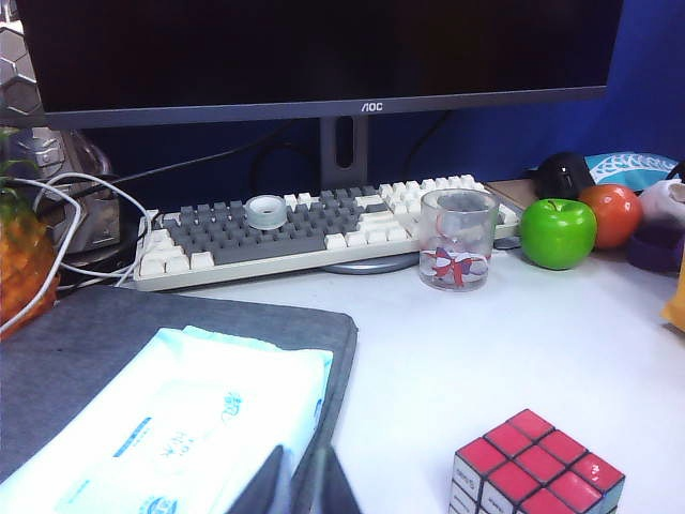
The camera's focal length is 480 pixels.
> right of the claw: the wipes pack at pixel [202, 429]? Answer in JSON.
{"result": false}
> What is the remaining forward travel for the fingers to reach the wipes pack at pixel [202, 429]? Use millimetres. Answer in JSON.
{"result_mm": 107}
